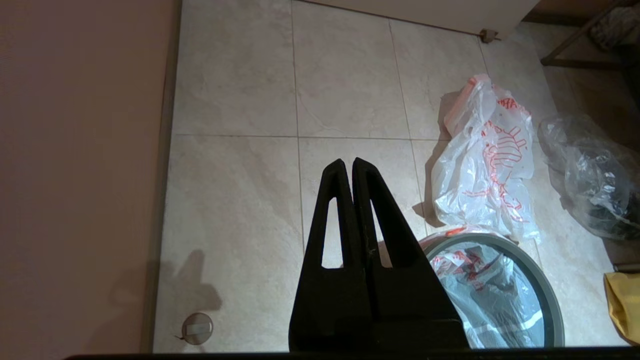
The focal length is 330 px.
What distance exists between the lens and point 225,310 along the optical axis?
68.2 cm

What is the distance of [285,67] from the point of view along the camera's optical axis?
92.5 centimetres

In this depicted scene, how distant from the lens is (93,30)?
45.0 cm

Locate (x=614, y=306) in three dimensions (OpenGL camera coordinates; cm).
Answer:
(73.7, -30.0, -80.6)

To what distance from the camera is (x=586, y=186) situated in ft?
2.723

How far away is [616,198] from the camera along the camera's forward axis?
0.795 metres

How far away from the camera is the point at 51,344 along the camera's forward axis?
0.351m

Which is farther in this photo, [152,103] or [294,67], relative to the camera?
[294,67]

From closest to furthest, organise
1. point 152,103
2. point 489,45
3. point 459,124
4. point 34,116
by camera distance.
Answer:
1. point 34,116
2. point 152,103
3. point 459,124
4. point 489,45

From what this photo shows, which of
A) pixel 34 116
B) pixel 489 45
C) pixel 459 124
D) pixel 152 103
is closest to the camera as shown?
pixel 34 116

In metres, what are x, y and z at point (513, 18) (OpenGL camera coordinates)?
(0.618, 0.533, -1.020)

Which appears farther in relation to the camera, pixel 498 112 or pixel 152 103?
pixel 498 112

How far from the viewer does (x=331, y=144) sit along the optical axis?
863 mm

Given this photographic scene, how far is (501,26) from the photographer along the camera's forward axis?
3.462 ft

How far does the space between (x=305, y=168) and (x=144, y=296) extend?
44.5cm

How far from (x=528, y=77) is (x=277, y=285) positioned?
104.2cm

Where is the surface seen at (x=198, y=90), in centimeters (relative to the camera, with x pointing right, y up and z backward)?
(-31.7, 25.0, -84.9)

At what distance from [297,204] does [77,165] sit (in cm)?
46.4

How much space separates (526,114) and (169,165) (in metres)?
0.942

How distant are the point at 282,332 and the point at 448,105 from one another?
77.9 cm

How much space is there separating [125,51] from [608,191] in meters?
1.100

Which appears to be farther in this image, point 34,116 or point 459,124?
point 459,124

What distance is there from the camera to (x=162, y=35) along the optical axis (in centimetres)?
75.6
